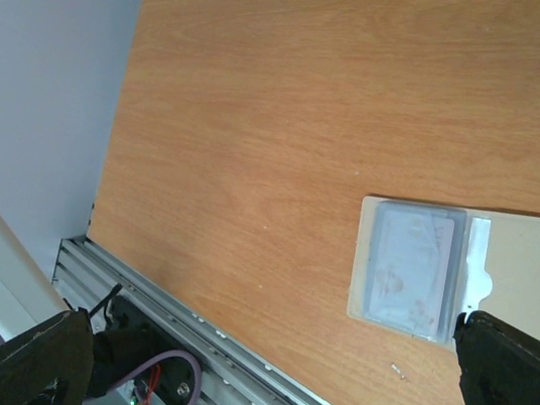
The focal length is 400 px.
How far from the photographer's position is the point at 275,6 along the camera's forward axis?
43.1 centimetres

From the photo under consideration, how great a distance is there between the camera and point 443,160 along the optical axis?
0.994 ft

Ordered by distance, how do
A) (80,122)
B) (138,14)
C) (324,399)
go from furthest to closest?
(80,122), (138,14), (324,399)

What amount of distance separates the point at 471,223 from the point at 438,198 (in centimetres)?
3.1

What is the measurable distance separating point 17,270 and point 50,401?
11.83 inches

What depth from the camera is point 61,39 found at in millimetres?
615

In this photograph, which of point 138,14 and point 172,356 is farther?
point 138,14

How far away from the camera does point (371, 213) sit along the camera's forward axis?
332 mm

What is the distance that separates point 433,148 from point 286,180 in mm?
146

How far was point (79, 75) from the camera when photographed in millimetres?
649

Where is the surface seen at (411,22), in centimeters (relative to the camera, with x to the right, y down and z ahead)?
(12.0, -15.2, 32.9)

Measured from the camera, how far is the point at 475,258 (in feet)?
0.91

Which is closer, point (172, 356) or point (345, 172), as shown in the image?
point (345, 172)

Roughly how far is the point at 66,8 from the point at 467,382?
722 mm

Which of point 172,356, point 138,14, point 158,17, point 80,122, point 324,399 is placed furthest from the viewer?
point 80,122

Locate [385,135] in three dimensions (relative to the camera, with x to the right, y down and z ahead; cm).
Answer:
(9.8, -5.7, 33.5)

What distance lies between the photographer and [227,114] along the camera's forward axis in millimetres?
464

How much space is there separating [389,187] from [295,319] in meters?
0.15

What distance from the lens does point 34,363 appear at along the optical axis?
74 millimetres

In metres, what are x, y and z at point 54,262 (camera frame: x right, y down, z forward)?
(-0.390, 0.109, 0.716)

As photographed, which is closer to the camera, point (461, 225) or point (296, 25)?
point (461, 225)

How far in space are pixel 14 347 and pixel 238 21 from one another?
465mm

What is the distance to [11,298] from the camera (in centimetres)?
33.5
